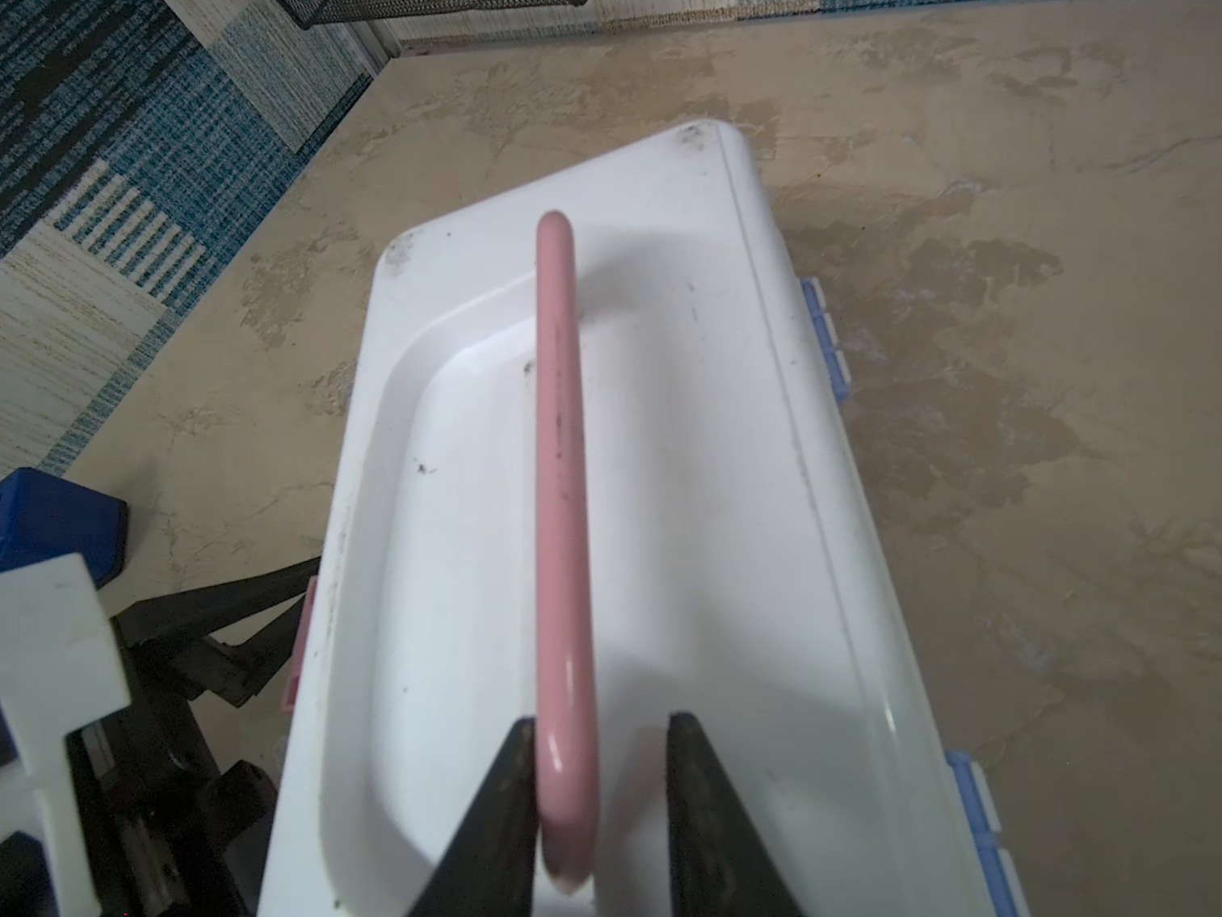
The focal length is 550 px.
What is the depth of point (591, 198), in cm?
17.4
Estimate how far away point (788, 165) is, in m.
0.330
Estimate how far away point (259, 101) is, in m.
0.576
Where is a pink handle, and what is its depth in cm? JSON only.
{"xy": [568, 697], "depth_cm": 7.5}
